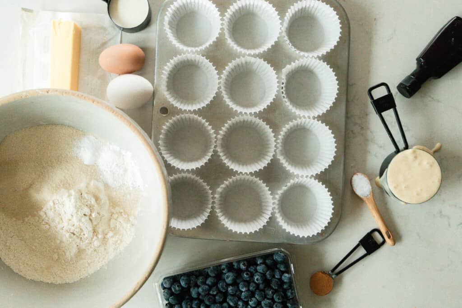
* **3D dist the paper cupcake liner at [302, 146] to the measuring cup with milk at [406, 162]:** 13.5 cm
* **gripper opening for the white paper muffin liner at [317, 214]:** 7.8 cm
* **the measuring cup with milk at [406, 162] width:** 9.3 cm
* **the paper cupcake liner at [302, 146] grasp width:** 7.7 cm
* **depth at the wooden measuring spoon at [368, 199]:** 65.7 cm
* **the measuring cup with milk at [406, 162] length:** 16.2 cm
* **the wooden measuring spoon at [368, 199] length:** 11.0 cm
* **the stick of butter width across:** 3.8 cm
